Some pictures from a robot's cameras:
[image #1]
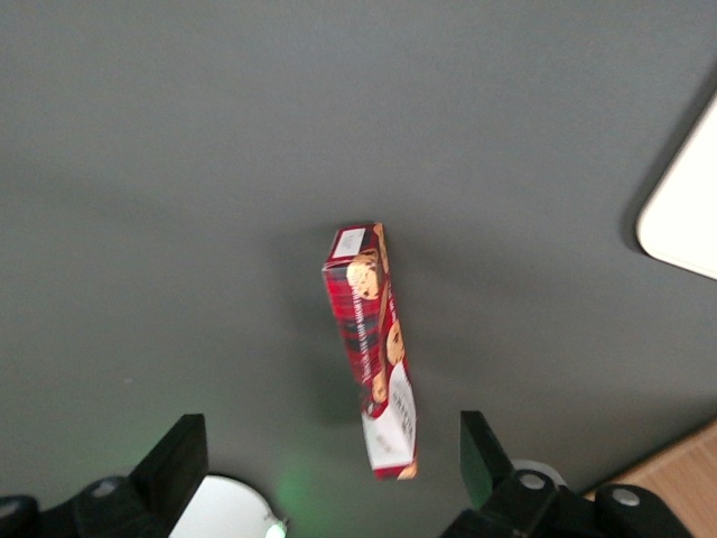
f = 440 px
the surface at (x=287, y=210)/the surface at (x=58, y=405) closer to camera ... surface at (x=287, y=210)
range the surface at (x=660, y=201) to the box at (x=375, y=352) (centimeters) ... 28.2
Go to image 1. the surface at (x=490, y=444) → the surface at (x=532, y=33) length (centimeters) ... 32.7
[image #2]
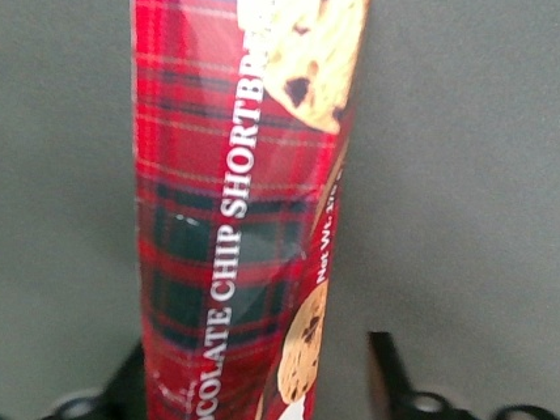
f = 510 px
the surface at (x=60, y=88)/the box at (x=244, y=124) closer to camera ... box at (x=244, y=124)
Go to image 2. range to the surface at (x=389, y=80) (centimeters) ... 16.1
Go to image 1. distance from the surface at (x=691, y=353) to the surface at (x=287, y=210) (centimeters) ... 43.7
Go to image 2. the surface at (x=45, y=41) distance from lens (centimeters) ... 16.4
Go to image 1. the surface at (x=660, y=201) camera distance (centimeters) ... 37.8
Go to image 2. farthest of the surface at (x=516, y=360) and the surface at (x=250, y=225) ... surface at (x=516, y=360)
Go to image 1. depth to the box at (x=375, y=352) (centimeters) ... 35.1
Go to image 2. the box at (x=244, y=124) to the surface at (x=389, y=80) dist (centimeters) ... 9.6
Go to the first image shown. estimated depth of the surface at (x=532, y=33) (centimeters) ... 33.1
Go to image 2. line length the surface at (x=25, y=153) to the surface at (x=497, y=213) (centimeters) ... 16.6
